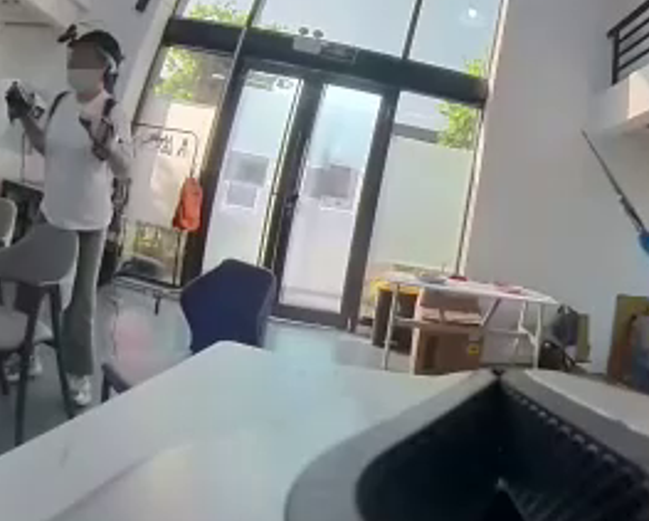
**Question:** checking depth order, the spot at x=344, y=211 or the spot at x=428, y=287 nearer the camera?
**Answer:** the spot at x=428, y=287

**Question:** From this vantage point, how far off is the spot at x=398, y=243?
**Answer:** 3.59 m

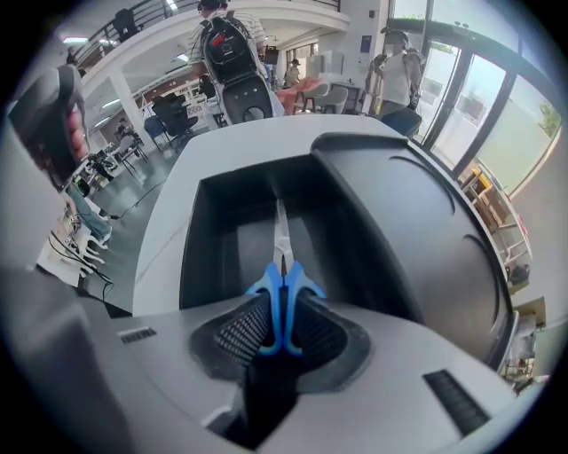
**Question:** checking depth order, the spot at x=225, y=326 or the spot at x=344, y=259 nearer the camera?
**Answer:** the spot at x=225, y=326

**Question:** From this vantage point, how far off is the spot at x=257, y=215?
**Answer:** 0.17 m

